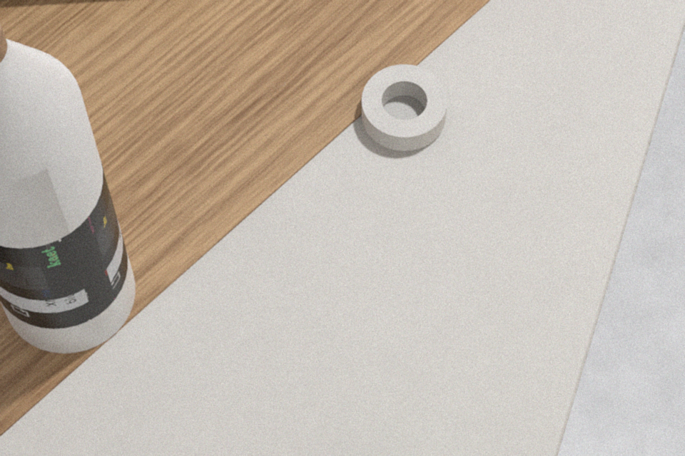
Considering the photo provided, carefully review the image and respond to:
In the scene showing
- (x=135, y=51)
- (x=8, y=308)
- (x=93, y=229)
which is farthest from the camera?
(x=135, y=51)

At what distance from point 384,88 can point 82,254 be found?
0.911 ft

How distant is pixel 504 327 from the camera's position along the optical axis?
1.083 m

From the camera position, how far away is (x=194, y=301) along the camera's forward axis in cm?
109.4

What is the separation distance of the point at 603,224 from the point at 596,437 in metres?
0.811

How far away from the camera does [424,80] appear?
45.15 inches

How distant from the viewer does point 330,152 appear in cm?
114.6

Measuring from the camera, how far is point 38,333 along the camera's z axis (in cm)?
105.1

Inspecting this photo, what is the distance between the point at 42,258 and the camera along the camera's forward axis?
952mm

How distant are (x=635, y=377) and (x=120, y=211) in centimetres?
95.5

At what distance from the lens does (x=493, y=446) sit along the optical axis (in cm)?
104.5

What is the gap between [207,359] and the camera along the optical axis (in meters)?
1.075

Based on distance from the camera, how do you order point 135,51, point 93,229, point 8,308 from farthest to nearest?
point 135,51 > point 8,308 > point 93,229

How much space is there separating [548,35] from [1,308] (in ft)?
1.433

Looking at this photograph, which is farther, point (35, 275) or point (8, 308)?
point (8, 308)

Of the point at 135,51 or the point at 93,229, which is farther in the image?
the point at 135,51

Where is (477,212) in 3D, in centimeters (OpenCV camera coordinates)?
(9.3, -1.1, 112.3)

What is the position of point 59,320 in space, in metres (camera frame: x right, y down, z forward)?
(-0.178, 0.058, 1.028)

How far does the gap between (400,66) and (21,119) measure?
1.216ft

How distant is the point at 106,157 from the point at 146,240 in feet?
0.238

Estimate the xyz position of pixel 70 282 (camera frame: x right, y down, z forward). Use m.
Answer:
(-0.165, 0.033, 0.988)

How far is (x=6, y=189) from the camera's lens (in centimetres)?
87.5

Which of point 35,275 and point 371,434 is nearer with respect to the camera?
point 35,275
